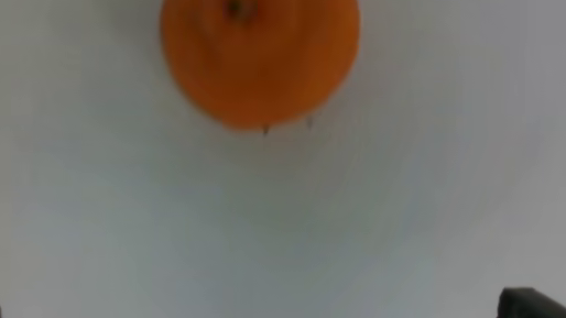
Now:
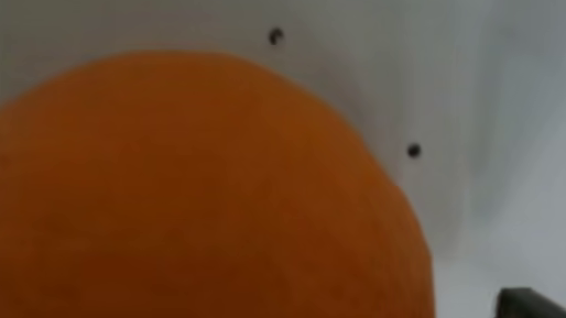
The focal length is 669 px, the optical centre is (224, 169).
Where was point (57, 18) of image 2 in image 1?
out of view
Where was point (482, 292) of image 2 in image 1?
[386, 66]
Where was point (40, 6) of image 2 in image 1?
out of view
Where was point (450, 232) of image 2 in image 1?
[367, 36]
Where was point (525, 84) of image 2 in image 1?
out of view
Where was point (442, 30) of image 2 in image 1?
out of view
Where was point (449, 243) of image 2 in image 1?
[368, 41]
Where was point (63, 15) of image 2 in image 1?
out of view
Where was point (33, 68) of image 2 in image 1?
out of view
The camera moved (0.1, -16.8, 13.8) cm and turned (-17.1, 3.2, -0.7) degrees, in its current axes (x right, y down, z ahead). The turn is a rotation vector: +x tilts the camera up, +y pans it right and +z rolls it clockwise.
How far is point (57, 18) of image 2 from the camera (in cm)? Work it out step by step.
In image 1: out of view, so can't triangulate
Estimated depth ≈ 13.9 cm
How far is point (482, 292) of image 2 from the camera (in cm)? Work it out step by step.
In image 1: (386, 66)
Lens distortion: small
Corrected for the turn = (386, 66) rotated by (17.1, -3.2, 0.7) degrees = (363, -150)
Shift in y = -150 - 292 = -442 px
Pixels from centre = -150 - 169 = -319 px
Depth = (focal length · move down - pixels from centre · move ahead) / shift = (669 · (-16.8) - (-319) · 13.8) / (-442) = (-11239.2 - (-4402.2)) / (-442) = -6837 / (-442) = 15.5 cm
